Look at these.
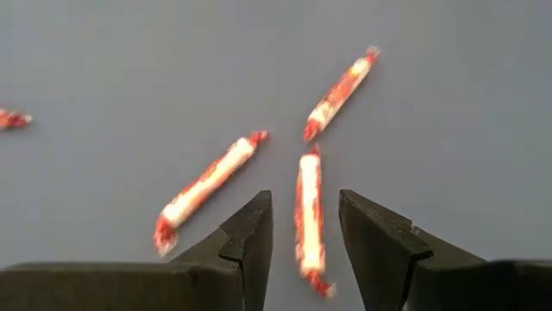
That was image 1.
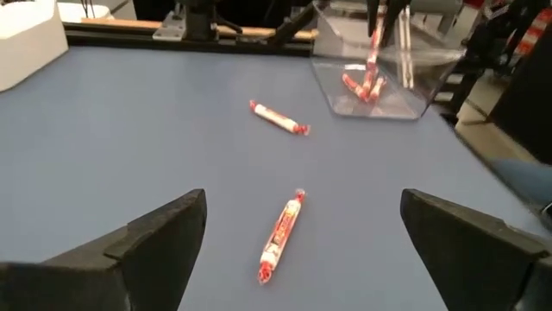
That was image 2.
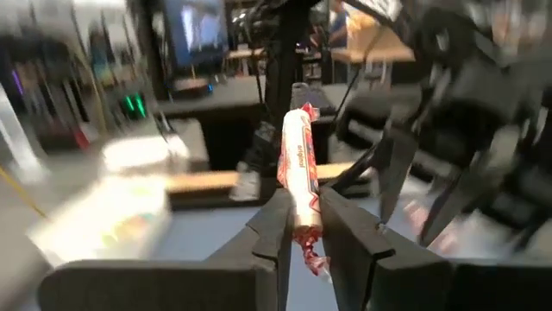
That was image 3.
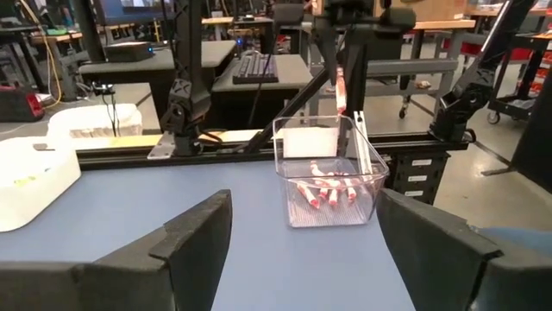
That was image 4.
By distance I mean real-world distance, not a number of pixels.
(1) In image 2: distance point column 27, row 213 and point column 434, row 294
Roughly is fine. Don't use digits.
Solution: thirty-two centimetres
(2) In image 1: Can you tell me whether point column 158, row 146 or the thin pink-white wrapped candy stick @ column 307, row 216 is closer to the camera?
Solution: the thin pink-white wrapped candy stick @ column 307, row 216
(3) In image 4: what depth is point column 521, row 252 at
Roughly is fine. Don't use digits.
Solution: six centimetres
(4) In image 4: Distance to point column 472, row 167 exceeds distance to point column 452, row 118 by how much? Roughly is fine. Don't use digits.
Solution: one hundred fifty-one centimetres
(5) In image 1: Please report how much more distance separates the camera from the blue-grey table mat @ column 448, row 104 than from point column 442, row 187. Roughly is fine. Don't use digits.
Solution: three centimetres
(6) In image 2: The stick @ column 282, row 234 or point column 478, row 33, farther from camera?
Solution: point column 478, row 33
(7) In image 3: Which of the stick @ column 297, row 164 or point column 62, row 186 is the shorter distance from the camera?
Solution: the stick @ column 297, row 164
